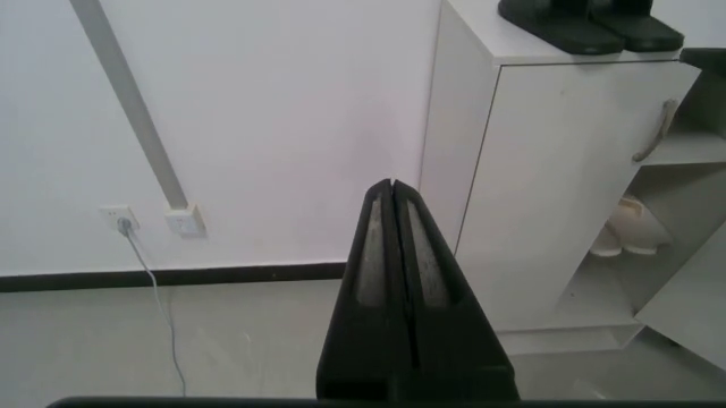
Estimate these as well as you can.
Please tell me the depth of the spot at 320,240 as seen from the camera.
88.3 centimetres.

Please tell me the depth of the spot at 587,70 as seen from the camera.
37.7 centimetres.

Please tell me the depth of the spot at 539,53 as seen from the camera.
36.2 centimetres.

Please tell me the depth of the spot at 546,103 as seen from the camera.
39.7 centimetres.

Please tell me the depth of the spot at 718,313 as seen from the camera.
64.6 centimetres.

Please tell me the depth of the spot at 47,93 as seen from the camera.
61.4 centimetres.

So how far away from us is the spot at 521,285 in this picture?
64.6 centimetres.

